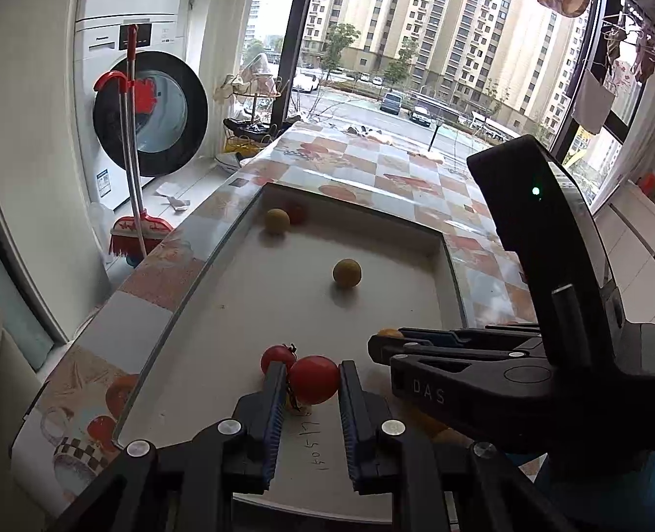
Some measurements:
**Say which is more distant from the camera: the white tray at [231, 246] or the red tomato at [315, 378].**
The white tray, it's more distant.

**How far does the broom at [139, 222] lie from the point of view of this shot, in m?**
Looks like 0.723 m.

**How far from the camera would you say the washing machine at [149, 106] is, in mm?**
780 mm or so.

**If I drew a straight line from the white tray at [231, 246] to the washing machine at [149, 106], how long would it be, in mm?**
My estimate is 902 mm.

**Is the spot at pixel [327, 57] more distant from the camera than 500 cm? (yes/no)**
No

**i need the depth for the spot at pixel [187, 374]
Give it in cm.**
I'd say 17.4 cm.

